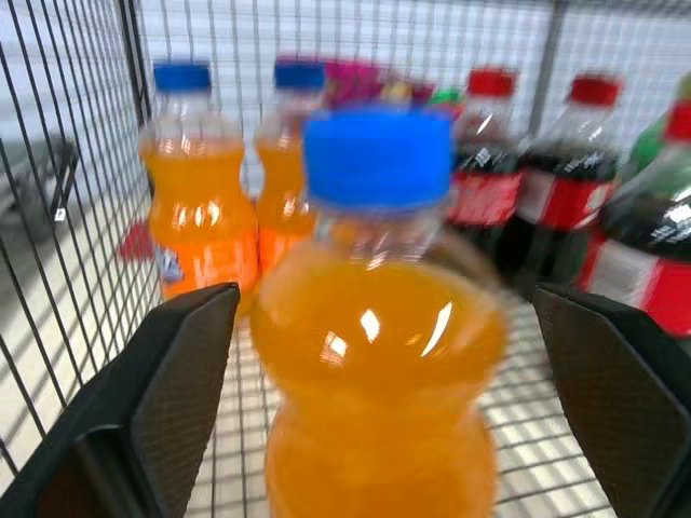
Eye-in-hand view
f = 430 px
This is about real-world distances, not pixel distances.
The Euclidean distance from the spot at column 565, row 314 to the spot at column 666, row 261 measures 5.5 in.
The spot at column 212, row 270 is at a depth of 10.0 in.
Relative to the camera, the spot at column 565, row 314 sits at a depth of 3.4 in.
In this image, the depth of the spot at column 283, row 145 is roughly 9.7 in.
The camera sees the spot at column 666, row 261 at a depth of 7.3 in.
